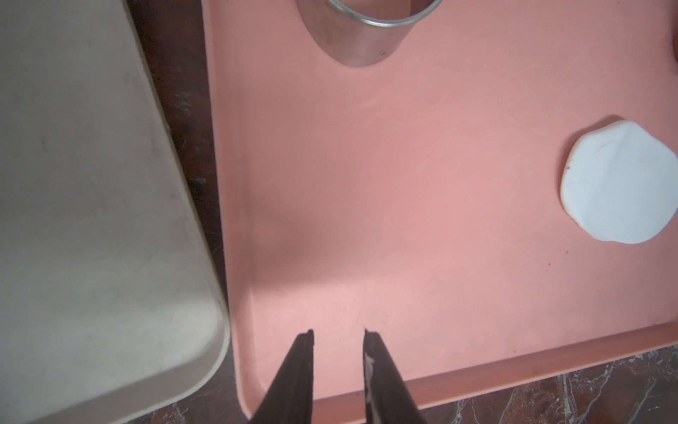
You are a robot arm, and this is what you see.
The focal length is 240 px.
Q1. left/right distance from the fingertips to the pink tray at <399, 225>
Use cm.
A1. 3.7cm right.

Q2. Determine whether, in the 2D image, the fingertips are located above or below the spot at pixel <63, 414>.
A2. Above.

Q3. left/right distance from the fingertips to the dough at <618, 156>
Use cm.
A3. 19.6cm right.

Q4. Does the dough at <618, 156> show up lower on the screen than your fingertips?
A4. No.

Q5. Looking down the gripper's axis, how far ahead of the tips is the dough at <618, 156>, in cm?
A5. 10.1cm.

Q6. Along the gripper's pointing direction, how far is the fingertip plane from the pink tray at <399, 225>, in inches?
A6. 2.4in.

